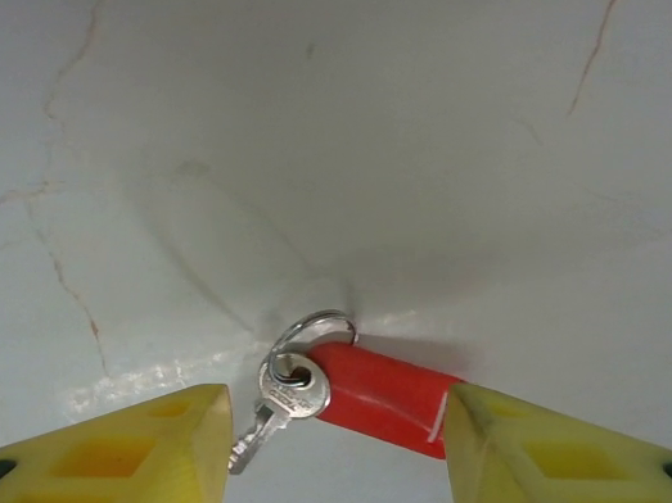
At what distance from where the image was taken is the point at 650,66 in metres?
0.111

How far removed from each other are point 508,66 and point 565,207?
0.119 feet

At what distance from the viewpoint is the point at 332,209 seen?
0.115m

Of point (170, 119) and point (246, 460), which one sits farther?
point (246, 460)

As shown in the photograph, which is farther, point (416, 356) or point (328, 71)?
point (416, 356)

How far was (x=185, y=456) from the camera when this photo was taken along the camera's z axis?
69 millimetres

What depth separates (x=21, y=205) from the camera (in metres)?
0.109

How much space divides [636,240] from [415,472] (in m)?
0.084

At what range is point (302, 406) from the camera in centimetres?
12.7

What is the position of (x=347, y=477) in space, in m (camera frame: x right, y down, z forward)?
(0.003, 0.061, 0.138)

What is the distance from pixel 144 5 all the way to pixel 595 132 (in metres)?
0.102

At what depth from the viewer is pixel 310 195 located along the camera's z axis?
0.114m

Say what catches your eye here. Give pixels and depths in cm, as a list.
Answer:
- red key [380,398]: 12.1 cm

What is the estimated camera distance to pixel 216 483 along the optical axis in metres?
0.086

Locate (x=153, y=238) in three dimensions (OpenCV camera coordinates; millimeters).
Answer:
(-41, -3, 114)

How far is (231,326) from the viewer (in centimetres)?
12.2

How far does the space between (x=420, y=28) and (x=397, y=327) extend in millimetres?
69
